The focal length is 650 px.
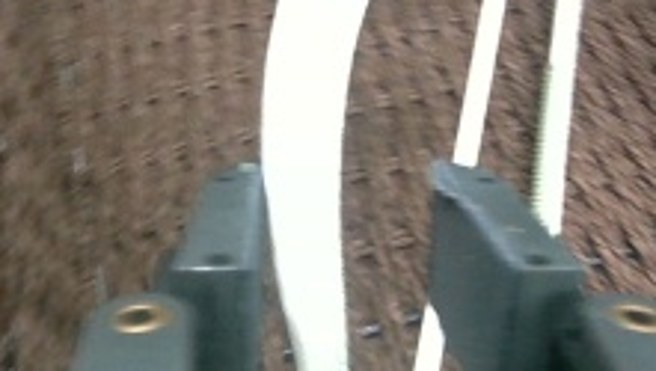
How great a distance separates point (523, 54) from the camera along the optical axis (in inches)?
9.35

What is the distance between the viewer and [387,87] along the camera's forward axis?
0.765ft

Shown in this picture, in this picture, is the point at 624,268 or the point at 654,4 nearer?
the point at 624,268

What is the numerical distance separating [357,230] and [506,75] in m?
0.081

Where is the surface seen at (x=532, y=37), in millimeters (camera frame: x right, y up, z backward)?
(76, 55, -241)

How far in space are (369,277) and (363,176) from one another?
3.5 centimetres

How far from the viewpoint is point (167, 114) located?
0.227 meters

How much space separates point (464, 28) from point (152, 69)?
118 mm

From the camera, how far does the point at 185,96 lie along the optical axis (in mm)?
230

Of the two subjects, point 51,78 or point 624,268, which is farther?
point 51,78

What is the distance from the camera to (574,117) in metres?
0.224

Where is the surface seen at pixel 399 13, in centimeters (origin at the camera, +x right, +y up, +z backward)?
(2.7, 6.7, -25.0)

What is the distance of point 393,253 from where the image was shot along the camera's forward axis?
203 millimetres

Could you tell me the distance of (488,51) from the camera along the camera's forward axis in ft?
0.784

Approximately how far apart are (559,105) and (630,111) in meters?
0.024

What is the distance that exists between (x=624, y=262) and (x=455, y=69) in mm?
87

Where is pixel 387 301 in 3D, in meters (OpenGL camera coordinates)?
(0.018, -0.035, -0.196)

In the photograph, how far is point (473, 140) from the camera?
22.1 centimetres

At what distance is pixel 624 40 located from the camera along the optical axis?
0.240 meters

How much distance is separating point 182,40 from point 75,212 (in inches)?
3.07
